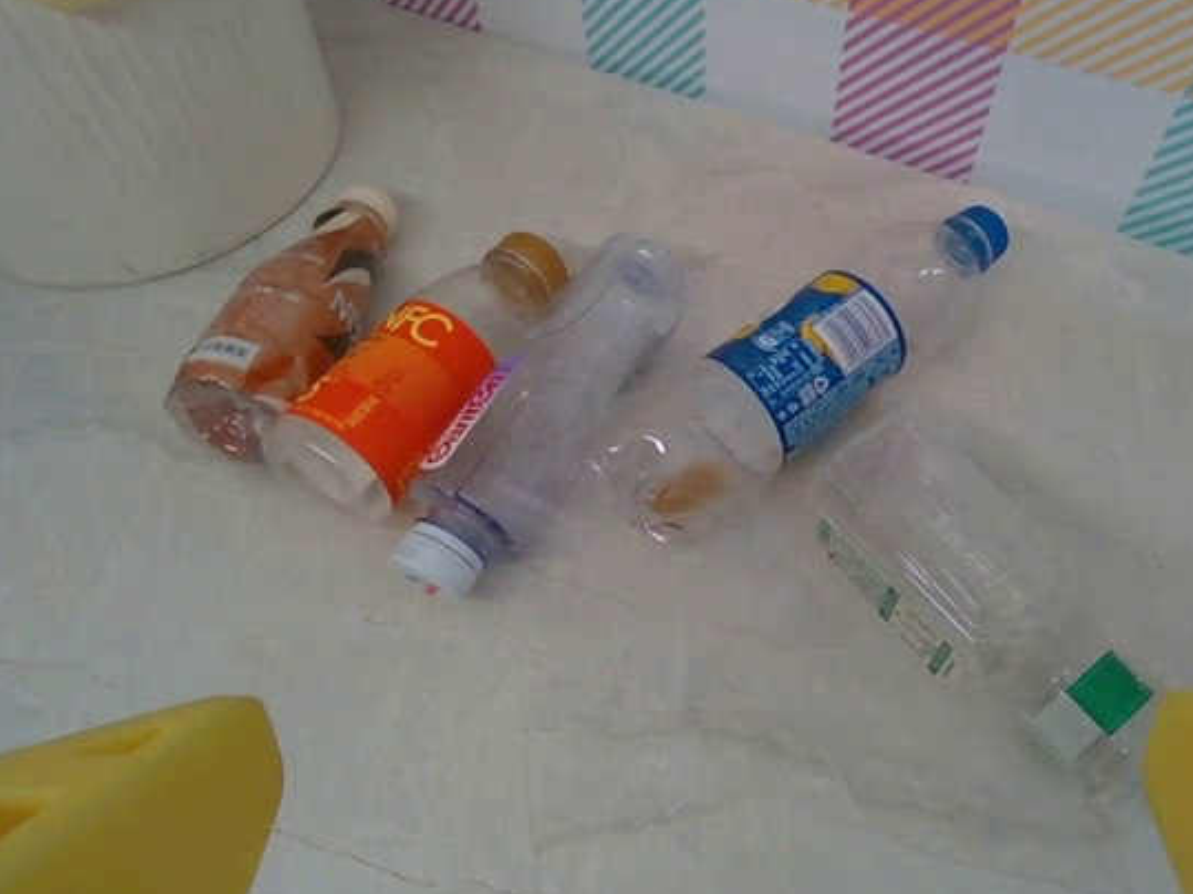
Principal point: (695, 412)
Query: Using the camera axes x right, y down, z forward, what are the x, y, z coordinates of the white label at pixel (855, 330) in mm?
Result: (67, -34, 364)
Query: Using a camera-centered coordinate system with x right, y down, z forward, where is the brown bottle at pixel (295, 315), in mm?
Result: (-174, -42, 377)
